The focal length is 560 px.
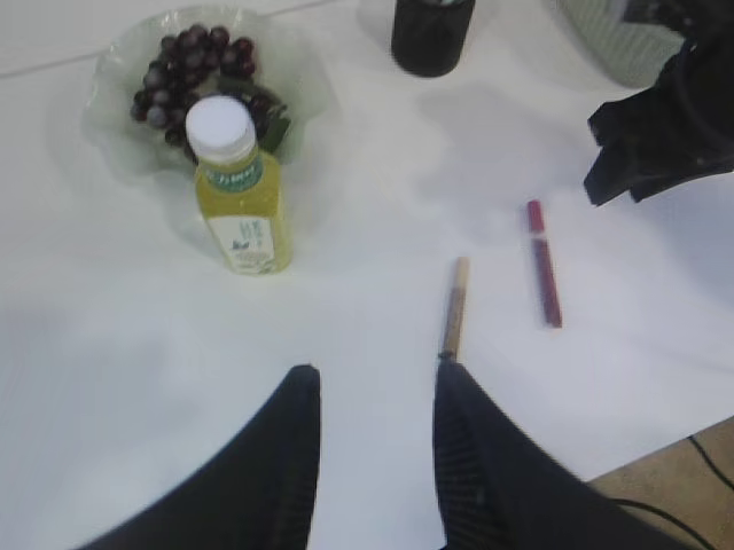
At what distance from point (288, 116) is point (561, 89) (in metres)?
0.305

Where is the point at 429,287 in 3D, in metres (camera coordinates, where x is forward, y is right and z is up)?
(0.530, 0.058, -0.029)

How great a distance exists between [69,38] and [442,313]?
49.7cm

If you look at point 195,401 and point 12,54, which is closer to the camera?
point 195,401

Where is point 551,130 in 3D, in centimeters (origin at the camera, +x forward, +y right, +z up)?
(60.7, 19.7, 13.5)

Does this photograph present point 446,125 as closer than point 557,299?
No

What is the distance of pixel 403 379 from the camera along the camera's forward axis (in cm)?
49.5

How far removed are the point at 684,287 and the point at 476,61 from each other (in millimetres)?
321

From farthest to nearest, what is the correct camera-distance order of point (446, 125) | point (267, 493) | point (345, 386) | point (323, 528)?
point (446, 125) → point (345, 386) → point (323, 528) → point (267, 493)

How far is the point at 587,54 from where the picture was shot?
0.651 m

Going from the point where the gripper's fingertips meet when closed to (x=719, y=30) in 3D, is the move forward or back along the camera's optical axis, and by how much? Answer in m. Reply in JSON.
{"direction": "forward", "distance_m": 0.200}

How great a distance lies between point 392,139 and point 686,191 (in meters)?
0.307

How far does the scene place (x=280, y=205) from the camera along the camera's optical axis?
433mm

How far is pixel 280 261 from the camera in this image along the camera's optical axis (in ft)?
1.671

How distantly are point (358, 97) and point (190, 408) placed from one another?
1.167 feet

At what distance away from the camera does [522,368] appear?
50.5 centimetres

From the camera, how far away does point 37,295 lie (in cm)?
50.8

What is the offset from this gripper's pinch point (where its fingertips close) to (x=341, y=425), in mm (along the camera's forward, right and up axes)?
(357, -24, -112)

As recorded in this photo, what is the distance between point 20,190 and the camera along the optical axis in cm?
54.6

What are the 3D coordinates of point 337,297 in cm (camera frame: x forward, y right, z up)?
(52.1, -2.7, -3.8)

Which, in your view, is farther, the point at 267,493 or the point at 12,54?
the point at 12,54

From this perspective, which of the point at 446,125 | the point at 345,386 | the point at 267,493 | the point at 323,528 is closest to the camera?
the point at 267,493

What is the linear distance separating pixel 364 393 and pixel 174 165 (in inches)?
10.89

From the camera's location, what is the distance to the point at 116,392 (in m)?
0.479

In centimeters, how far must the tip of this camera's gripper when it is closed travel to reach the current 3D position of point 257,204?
30.7

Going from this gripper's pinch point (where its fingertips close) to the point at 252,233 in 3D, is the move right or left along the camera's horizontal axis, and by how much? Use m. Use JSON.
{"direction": "left", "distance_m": 0.091}

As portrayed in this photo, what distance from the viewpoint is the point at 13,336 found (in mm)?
492
